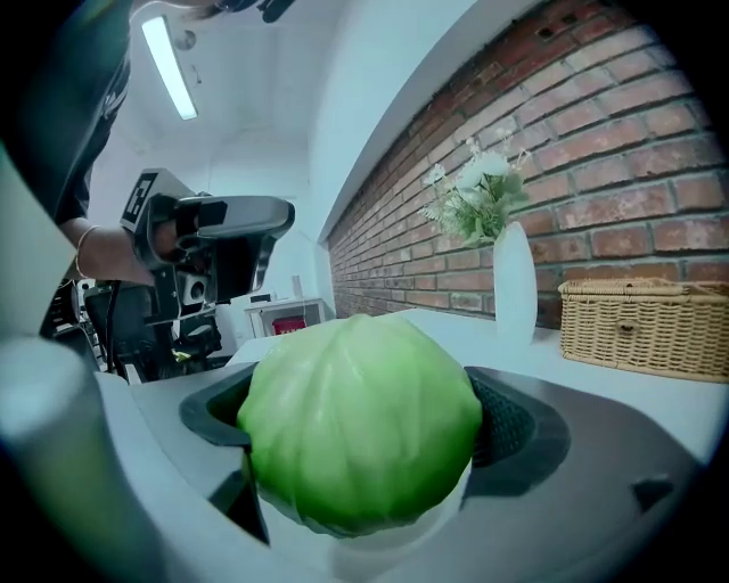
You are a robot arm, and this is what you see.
Please tell me the depth of point [246, 203] as seen from the camera. (Unit: metres)
About 0.116 m.
Say which is nearer to the lens: point [263, 191] or the round green cabbage near [359, 421].
The round green cabbage near [359, 421] is nearer.
Distance between point [317, 155] and the round green cabbage near [359, 421] please
(Unit: metres)
roughly 2.075 m
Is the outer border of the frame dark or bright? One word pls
Dark
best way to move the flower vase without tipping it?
grip the vase body, keep upright
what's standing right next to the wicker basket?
a white vase with flowers
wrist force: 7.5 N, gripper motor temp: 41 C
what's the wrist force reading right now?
The wrist force is reading 7.5 N.
What is the depth value of point [287, 259]? (Unit: metres)
About 2.103 m.
